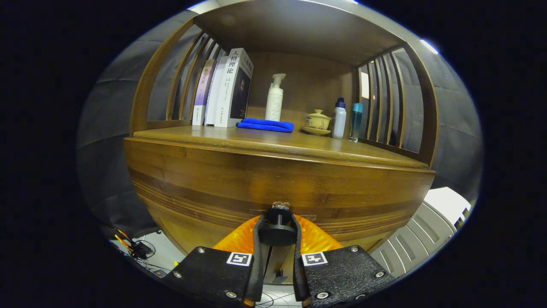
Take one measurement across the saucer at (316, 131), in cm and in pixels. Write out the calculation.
True span ≈ 7.5 cm
Edges: (302, 129), (329, 133)
Span in pixels = sqrt((329 - 302)^2 + (133 - 129)^2) = 27 px
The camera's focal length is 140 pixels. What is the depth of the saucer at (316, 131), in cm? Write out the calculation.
Depth = focal length * true span / span in pixels = 140 * 7.5 / 27 = 38.9 cm
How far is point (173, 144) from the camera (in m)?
0.141
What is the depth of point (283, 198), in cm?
15.0
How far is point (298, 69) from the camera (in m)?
0.398
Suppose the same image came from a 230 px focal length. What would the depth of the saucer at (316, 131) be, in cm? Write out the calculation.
Depth = focal length * true span / span in pixels = 230 * 7.5 / 27 = 63.9 cm
